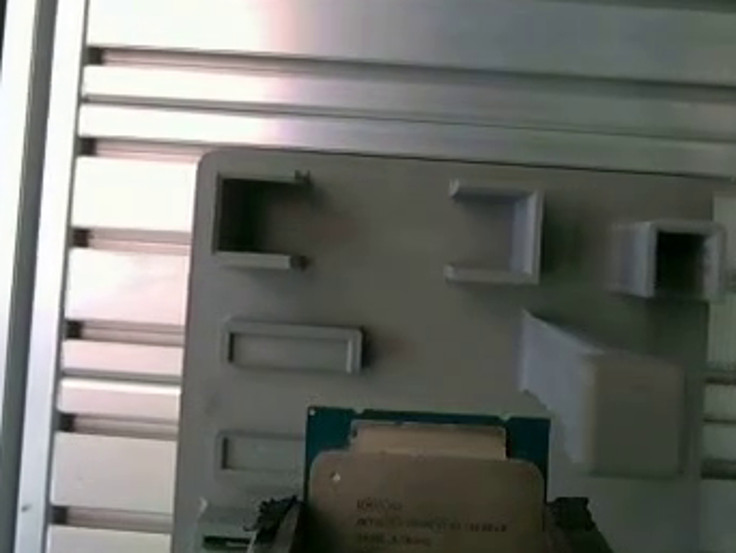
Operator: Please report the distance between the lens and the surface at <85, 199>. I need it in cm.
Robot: The surface at <85, 199> lies at roughly 37.0 centimetres from the camera.
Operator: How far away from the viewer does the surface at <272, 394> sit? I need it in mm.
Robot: From the viewpoint of this photo, the surface at <272, 394> is 362 millimetres away.
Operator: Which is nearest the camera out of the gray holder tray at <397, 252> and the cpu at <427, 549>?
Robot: Comparing the gray holder tray at <397, 252> with the cpu at <427, 549>, the nearer to the camera is the cpu.
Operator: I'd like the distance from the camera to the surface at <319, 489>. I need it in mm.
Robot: The distance between the lens and the surface at <319, 489> is 159 millimetres.
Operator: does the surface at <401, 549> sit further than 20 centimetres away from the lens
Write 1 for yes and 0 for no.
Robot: 0
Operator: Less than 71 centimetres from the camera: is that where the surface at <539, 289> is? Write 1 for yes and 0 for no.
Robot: 1
